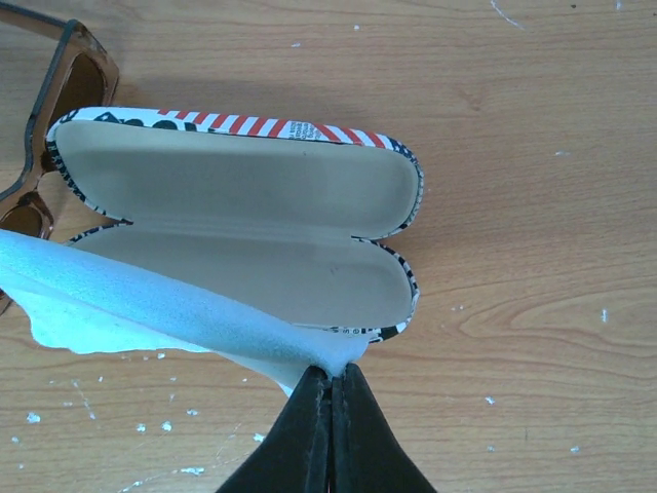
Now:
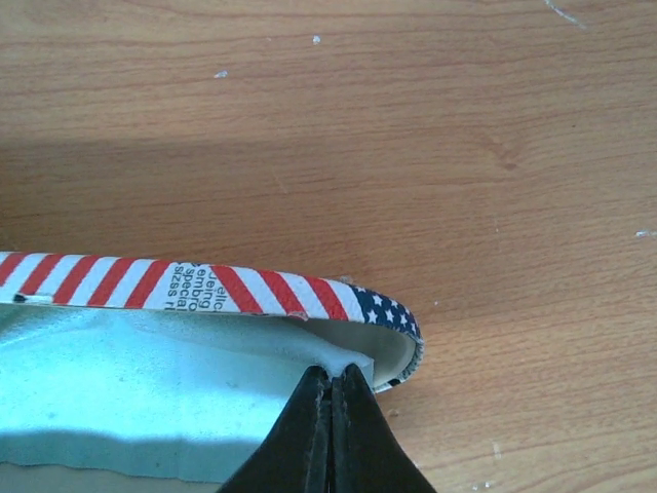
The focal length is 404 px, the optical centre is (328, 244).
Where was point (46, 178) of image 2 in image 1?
[181, 102]
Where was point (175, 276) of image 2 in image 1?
[292, 125]
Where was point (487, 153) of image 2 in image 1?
[462, 100]
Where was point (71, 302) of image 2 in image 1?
[238, 133]
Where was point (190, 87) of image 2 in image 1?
[276, 52]
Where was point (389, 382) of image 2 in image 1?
[401, 225]
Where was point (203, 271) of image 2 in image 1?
[307, 124]
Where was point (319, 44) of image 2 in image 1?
[358, 30]
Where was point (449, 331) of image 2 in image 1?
[437, 207]
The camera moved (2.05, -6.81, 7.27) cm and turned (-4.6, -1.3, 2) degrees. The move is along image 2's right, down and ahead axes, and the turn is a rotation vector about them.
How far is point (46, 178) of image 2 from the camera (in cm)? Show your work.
In image 1: (181, 102)
Lens distortion: small
With the camera's turn undone = (181, 102) rotated by (4.6, 1.3, -2) degrees = (181, 71)
Shift in x = 181 - 46 = 135 px
Pixels from centre = 181 - 328 = -147 px
Depth = (focal length · move right - pixels from centre · move ahead) / shift = (404 · 2.05 - (-147) · 7.27) / 135 = (828.2 - (-1068.69)) / 135 = 1896.89 / 135 = 14.1 cm
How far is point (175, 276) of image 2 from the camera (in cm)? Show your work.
In image 1: (292, 125)
Lens distortion: small
With the camera's turn undone = (292, 125) rotated by (4.6, 1.3, -2) degrees = (296, 90)
Shift in y = 90 - 276 = -186 px
Pixels from centre = 90 - 244 = -154 px
Depth = (focal length · move down - pixels from centre · move ahead) / shift = (404 · (-6.81) - (-154) · 7.27) / (-186) = (-2751.24 - (-1119.58)) / (-186) = -1631.66 / (-186) = 8.8 cm
